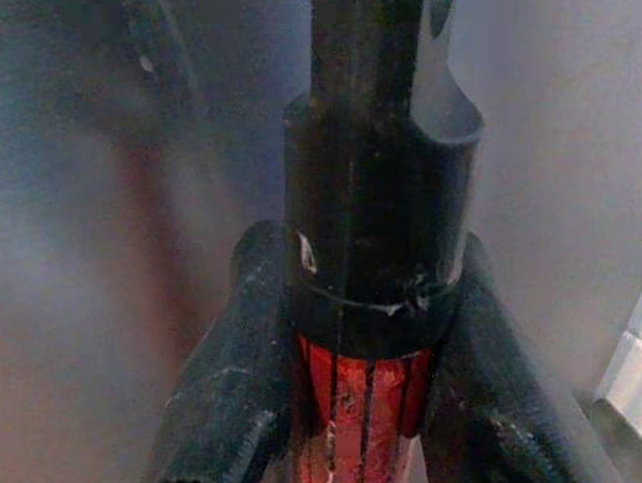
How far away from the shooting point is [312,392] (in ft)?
0.24

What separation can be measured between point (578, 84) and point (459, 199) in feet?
0.67

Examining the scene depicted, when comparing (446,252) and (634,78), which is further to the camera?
(634,78)

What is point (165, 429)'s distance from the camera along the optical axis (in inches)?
2.31

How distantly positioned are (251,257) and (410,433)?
38 mm

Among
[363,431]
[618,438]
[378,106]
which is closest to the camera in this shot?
[378,106]

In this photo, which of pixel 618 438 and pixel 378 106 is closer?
pixel 378 106

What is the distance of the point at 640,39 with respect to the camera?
0.23 metres

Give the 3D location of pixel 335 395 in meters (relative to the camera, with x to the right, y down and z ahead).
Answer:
(0.002, 0.022, 0.071)

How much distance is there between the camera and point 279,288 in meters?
0.07

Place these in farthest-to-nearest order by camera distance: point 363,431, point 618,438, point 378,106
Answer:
point 618,438 > point 363,431 > point 378,106

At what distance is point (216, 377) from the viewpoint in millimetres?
61

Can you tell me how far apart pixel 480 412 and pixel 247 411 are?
1.11 inches

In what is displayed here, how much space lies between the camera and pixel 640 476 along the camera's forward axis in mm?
711

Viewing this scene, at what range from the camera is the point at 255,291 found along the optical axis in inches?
2.90

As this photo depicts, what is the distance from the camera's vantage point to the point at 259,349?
65 millimetres

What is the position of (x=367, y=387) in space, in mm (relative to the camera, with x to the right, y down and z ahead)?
(6, 21, 69)

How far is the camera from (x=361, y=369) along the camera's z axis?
0.220ft

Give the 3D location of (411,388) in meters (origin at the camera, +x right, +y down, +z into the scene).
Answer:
(0.013, 0.021, 0.071)

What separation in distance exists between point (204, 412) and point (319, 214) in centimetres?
2.7

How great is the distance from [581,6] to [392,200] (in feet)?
0.63

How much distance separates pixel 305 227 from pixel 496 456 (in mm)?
35

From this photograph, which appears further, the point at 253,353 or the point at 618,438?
the point at 618,438
